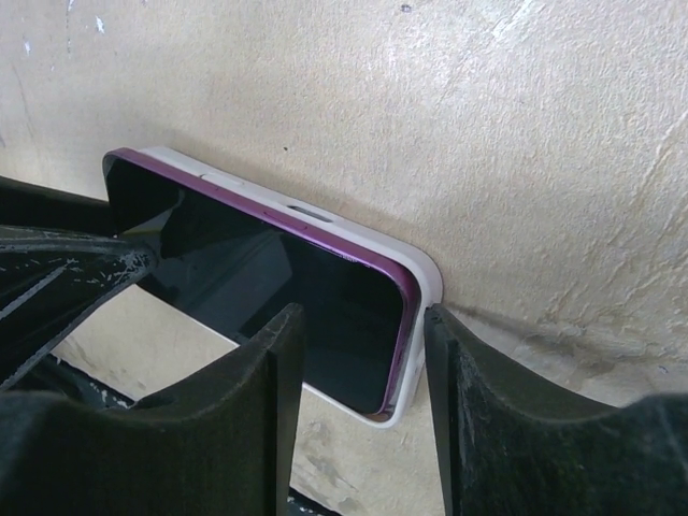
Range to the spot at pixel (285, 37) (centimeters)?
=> 15.7cm.
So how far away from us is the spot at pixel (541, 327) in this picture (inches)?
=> 5.5in.
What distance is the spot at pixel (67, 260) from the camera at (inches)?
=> 7.0in.
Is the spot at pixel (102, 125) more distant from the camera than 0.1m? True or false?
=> True.
